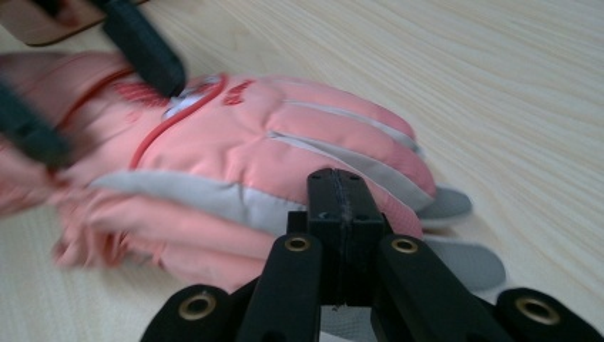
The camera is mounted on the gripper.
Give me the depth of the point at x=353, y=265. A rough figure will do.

About 7 centimetres.

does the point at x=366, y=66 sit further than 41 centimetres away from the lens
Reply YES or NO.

NO.

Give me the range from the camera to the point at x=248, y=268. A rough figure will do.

Its depth is about 9 centimetres.

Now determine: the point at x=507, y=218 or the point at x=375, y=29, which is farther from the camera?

The point at x=375, y=29 lies farther out.

